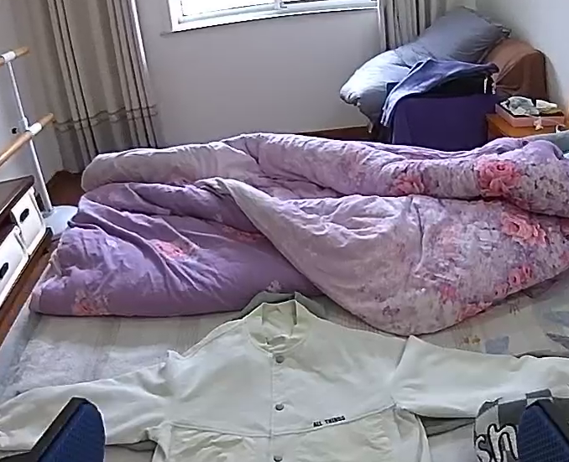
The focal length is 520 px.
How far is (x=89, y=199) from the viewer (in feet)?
5.674

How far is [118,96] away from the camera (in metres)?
3.433

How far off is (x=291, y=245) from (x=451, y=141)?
155.2 cm

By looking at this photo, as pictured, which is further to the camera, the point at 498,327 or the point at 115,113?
the point at 115,113

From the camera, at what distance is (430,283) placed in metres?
1.186

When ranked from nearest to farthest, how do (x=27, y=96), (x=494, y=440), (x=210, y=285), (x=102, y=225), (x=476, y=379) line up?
(x=494, y=440) < (x=476, y=379) < (x=210, y=285) < (x=102, y=225) < (x=27, y=96)

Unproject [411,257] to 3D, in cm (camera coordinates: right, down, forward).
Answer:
(31.1, 6.4, 124.7)

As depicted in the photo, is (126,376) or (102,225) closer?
(126,376)

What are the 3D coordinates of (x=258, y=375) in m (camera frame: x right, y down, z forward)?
(-0.055, 0.305, 1.070)

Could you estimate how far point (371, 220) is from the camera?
1.345 metres

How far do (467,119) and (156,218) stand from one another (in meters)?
1.711

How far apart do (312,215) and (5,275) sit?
5.570 feet

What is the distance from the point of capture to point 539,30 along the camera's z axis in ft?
8.196

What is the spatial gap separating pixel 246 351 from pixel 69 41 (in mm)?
2951

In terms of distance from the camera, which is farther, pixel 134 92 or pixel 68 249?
pixel 134 92

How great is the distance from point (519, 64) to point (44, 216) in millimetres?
2827

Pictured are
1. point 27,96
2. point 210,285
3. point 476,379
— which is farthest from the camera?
point 27,96

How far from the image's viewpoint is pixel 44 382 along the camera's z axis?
3.620ft

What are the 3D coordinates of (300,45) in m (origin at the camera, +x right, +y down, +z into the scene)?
(0.106, -1.293, 3.457)

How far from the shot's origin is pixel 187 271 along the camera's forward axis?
134.3 cm

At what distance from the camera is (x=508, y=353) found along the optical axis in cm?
106.2

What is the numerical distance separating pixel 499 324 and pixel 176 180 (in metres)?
1.113

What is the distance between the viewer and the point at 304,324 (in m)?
1.181
